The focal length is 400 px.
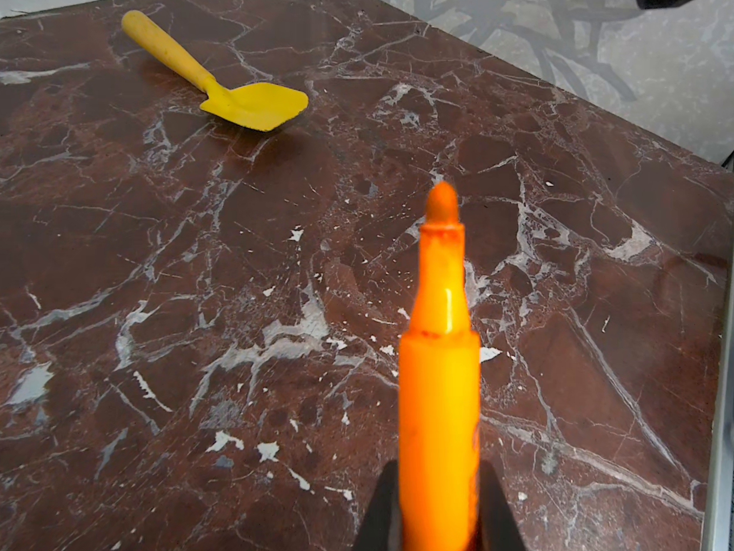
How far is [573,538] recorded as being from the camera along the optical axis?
0.640ft

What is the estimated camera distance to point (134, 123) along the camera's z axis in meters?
0.373

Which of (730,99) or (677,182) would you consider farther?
(730,99)

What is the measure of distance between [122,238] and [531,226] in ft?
1.000

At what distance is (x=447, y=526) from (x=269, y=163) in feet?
1.068

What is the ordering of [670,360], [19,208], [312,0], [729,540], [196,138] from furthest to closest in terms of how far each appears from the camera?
[312,0]
[196,138]
[19,208]
[670,360]
[729,540]

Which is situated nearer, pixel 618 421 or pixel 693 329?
pixel 618 421

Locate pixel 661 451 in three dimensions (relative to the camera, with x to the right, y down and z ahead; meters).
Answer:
(0.181, 0.102, 0.218)

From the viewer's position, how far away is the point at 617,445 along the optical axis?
0.725 ft

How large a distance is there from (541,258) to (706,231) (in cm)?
19.5

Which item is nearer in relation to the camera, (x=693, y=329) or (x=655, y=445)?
(x=655, y=445)

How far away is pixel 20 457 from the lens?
0.222 meters

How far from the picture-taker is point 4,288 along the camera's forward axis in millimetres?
275

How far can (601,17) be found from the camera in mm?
467

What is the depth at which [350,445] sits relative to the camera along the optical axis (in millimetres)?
223

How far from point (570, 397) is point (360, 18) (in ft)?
1.719

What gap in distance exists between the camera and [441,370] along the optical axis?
66mm

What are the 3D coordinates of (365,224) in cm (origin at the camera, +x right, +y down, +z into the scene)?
(0.2, -3.8, 31.9)

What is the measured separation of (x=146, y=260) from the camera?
0.290 m

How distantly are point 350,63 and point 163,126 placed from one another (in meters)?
0.211

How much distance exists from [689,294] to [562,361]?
14.7 centimetres

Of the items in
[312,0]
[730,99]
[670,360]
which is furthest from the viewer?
[312,0]

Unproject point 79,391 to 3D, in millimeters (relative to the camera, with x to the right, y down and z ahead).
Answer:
(-144, 55, 240)
